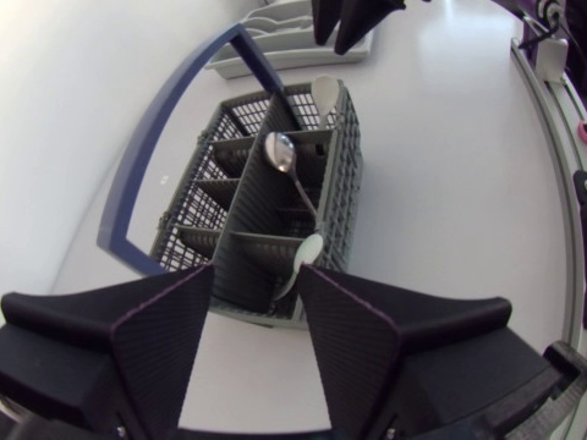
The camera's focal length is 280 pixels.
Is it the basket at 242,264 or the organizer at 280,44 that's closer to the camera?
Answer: The basket
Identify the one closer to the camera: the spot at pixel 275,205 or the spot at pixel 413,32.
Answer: The spot at pixel 275,205
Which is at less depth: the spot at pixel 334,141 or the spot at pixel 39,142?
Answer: The spot at pixel 334,141
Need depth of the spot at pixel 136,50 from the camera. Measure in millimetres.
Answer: 597 mm
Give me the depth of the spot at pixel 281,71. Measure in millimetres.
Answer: 490 mm
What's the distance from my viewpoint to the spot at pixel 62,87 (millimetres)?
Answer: 435 mm
